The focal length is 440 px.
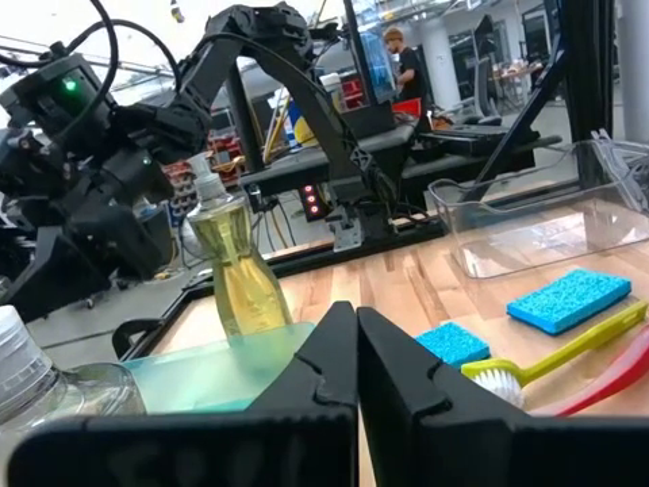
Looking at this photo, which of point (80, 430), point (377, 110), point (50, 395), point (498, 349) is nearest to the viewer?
point (80, 430)

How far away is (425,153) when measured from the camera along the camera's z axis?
3.350 ft

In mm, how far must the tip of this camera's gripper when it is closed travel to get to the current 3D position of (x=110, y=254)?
259

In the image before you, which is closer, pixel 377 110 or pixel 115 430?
pixel 115 430

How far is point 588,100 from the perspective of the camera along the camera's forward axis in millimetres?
651

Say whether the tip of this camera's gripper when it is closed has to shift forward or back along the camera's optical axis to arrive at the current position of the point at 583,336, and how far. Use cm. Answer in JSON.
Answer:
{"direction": "forward", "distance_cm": 24.6}

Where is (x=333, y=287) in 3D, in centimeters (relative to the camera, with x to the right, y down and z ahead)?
(1.2, 6.4, 63.7)

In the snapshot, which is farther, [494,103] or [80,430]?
[494,103]

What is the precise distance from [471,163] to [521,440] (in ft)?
3.058

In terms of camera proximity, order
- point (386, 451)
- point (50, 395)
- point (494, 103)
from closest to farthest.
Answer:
point (386, 451) → point (50, 395) → point (494, 103)

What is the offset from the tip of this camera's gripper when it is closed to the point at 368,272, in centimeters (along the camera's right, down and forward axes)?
(5.6, 2.3, 54.3)

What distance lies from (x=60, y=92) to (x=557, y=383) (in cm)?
45.5

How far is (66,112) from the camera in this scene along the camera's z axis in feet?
1.150

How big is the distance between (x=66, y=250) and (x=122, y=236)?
0.038 m

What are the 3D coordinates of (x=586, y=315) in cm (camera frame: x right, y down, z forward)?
(24.8, 6.9, 41.4)

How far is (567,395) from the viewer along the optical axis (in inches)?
12.74

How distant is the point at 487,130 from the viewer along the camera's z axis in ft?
3.080

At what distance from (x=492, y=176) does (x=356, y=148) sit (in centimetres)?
24.1

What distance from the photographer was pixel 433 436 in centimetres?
5.4

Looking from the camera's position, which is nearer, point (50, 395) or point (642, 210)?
point (50, 395)

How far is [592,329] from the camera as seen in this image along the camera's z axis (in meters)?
0.361

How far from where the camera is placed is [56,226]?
0.308 meters

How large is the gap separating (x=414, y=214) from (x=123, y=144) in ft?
1.789

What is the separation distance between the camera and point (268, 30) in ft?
1.933

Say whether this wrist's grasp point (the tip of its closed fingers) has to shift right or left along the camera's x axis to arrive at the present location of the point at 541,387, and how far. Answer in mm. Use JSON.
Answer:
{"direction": "right", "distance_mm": 158}

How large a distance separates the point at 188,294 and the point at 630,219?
672mm

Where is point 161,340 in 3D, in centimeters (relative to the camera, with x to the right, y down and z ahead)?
(-24.7, 14.7, 65.8)
